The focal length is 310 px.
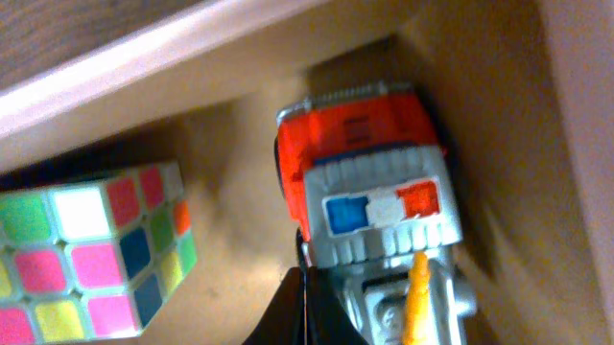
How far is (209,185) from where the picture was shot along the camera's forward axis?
0.156m

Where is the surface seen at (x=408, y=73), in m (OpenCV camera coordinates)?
(0.043, -0.043, 0.134)

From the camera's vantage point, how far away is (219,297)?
0.169m

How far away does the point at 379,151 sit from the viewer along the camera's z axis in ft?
0.331

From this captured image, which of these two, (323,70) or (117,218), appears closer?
(117,218)

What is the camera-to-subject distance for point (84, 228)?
0.109m

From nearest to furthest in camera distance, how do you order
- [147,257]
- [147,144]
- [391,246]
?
[391,246], [147,257], [147,144]

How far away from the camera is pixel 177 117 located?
0.487 ft

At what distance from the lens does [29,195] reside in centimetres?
10.7

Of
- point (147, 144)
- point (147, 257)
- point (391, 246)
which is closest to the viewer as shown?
point (391, 246)

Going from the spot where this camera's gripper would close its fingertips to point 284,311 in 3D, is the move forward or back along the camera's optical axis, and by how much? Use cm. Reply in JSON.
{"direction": "back", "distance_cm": 3.0}

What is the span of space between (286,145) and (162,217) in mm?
69

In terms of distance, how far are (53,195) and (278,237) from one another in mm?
94

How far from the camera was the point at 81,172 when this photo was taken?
0.513ft

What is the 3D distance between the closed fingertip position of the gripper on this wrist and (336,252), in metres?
0.013

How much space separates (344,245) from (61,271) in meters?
0.103

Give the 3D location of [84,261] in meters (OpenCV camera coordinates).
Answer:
(-0.080, 0.032, 0.111)

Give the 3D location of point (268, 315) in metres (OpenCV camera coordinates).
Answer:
(-0.008, 0.030, 0.065)

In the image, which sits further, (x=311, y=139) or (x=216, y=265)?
(x=216, y=265)

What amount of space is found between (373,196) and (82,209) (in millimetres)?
100

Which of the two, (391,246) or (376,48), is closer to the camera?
(391,246)

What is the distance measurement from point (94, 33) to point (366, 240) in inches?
6.04

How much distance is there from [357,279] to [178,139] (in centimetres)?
10.8

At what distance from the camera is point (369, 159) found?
99 mm

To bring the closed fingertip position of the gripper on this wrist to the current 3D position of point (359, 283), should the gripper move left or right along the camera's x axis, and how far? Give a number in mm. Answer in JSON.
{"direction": "right", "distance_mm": 17}

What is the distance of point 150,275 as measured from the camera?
12.6cm

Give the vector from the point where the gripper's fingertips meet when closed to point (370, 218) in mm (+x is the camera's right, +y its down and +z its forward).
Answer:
(20, -20, 1)
